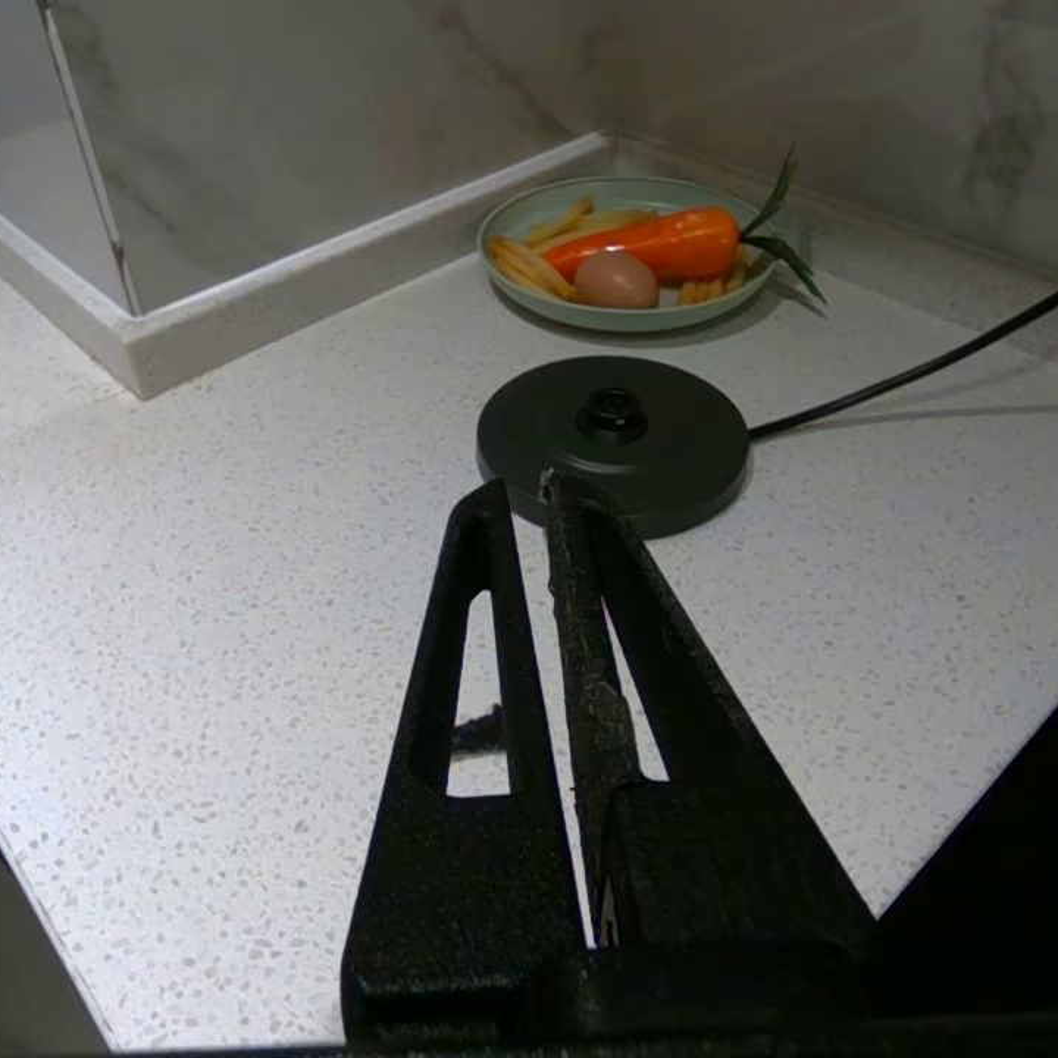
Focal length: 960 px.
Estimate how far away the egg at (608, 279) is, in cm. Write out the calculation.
Actual size ≈ 4.8 cm
Opposite edges: (575, 279), (656, 279)
Size in the image = 656 - 575 = 81 px
Distance from the camera = focal length * actual size / size in the image = 960 * 4.8 / 81 = 56.9 cm
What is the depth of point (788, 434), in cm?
50.2
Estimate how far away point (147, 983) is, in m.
0.31
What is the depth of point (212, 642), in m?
0.42
